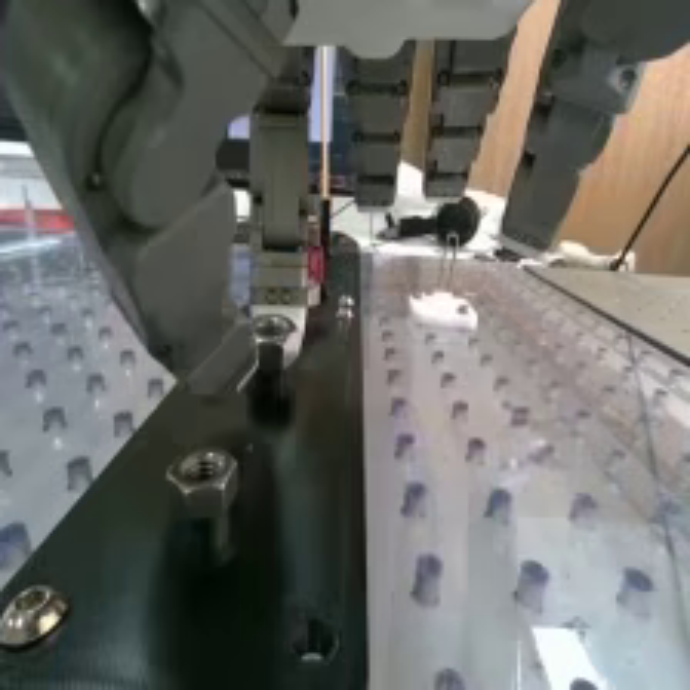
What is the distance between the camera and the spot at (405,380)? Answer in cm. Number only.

18.3

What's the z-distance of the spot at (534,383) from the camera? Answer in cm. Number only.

18.9

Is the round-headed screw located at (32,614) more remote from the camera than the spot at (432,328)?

no

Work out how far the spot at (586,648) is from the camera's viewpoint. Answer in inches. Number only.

3.2

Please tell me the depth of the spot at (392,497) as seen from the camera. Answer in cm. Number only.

11.8

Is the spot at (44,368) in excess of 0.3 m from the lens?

no

